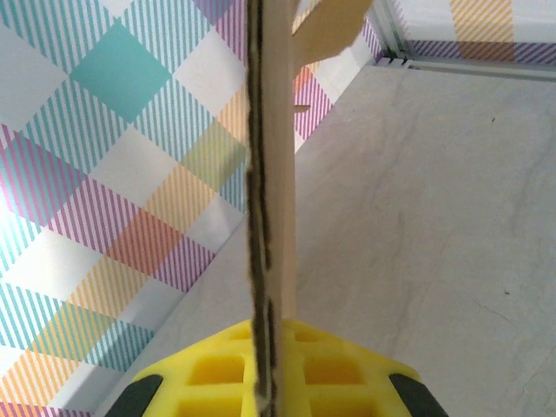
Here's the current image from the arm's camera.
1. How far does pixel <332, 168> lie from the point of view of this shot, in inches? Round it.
About 22 in.
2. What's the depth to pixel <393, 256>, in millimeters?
Maybe 426 mm.
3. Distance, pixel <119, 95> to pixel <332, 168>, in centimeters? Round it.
roughly 33 cm
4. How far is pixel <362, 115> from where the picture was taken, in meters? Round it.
Estimated at 0.58 m.
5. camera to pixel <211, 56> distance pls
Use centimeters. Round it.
48 cm from the camera.
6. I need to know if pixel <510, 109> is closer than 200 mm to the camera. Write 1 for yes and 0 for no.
0
